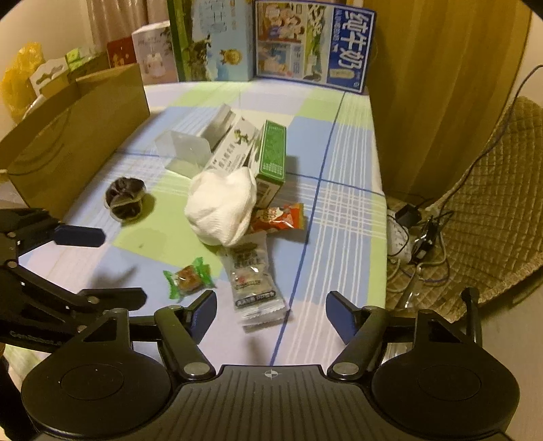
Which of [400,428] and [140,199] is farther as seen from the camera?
[140,199]

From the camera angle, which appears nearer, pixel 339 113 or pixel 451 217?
pixel 339 113

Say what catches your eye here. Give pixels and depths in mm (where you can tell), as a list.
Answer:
- brown cardboard box (75, 136): 280 mm
- red-orange packet (282, 216): 263 mm
- quilted tan chair (491, 210)
- table (342, 142): 388 mm

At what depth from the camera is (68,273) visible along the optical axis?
23.8 centimetres

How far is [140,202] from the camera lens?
286 millimetres

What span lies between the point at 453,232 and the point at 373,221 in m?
0.56

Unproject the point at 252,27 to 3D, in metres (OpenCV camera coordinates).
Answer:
(-0.044, -0.494, 0.455)

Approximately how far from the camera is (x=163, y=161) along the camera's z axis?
363 mm

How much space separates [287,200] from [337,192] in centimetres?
6.8

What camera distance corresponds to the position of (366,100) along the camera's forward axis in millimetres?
503

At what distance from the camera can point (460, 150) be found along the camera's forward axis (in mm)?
631

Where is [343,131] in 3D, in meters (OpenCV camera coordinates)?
(0.128, -0.183, 0.411)

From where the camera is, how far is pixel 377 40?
46.5 cm

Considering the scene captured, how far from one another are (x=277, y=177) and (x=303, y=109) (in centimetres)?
28.4

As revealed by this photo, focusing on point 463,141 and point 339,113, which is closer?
point 339,113

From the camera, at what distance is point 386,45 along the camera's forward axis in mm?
468

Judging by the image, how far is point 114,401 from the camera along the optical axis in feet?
0.13

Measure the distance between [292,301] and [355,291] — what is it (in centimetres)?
6.4
